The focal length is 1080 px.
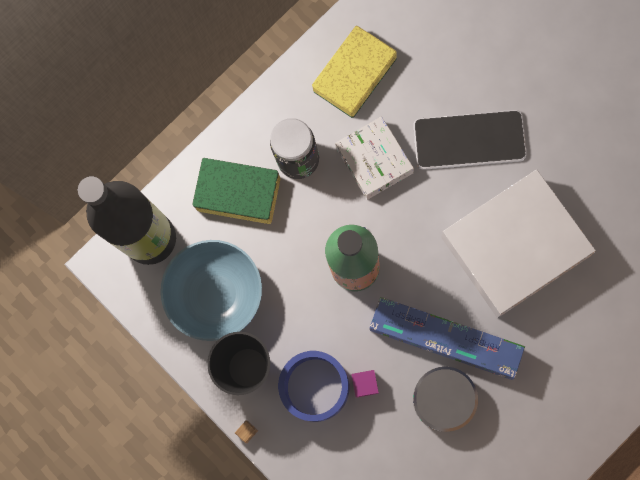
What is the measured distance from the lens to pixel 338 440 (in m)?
1.45

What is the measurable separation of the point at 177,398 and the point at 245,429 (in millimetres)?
678

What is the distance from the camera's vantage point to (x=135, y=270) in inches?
59.59

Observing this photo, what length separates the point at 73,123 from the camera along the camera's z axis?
1862 mm

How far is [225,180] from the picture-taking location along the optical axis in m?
1.49

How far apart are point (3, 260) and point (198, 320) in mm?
833

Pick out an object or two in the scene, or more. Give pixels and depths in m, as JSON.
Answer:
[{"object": "block", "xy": [246, 431], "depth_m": 1.442}, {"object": "box", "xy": [374, 158], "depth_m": 1.490}]

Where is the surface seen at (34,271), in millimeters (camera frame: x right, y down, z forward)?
(-572, 63, 2161)

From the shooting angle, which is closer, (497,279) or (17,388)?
(497,279)

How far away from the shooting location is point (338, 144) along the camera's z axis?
4.911ft

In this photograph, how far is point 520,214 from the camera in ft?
4.73

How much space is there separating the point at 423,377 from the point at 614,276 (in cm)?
29.8

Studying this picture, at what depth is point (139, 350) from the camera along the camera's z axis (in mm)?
2117

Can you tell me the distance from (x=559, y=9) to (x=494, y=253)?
0.38 meters

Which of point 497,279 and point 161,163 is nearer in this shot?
point 497,279

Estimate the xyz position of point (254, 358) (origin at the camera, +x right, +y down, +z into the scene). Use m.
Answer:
(-0.090, 0.162, 1.475)

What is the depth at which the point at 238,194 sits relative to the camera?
1485mm

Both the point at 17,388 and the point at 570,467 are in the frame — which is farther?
the point at 17,388
